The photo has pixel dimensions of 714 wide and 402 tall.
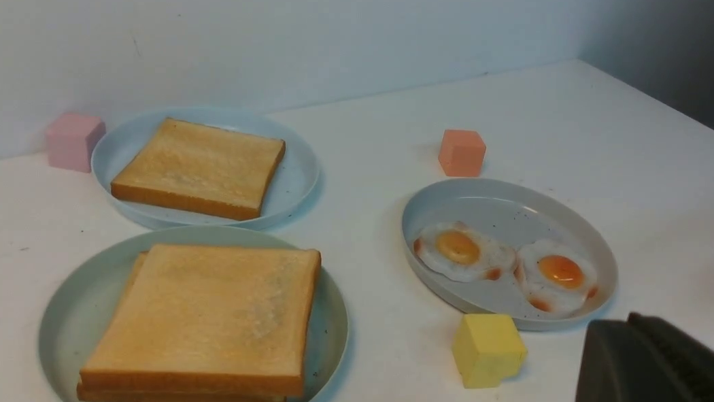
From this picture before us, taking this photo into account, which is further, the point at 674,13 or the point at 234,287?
the point at 674,13

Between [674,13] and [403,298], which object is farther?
[674,13]

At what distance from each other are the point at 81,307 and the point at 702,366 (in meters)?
0.389

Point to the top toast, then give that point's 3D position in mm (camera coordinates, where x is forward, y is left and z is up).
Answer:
[207, 312], at (366, 88, -66)

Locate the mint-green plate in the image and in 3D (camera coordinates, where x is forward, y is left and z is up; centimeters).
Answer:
(63, 298), at (39.7, 18.4, -6.2)

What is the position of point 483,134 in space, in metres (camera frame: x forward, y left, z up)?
(0.709, -0.148, 0.078)

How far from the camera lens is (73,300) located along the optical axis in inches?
15.88

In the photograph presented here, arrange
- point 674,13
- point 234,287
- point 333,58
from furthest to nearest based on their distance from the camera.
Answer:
point 674,13
point 333,58
point 234,287

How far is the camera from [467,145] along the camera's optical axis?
1.972 feet

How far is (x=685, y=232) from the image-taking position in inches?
23.44

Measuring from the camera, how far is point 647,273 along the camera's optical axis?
20.94 inches

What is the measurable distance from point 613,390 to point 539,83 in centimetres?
82.4

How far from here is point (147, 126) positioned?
57.9cm

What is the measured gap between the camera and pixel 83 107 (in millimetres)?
546

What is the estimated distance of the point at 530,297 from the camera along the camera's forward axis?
0.476 metres

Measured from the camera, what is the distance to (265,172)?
540mm

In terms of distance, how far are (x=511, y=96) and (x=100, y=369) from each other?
632 millimetres

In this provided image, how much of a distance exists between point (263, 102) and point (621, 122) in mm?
466

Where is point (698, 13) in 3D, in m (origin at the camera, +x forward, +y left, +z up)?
(1.099, -0.621, 0.341)
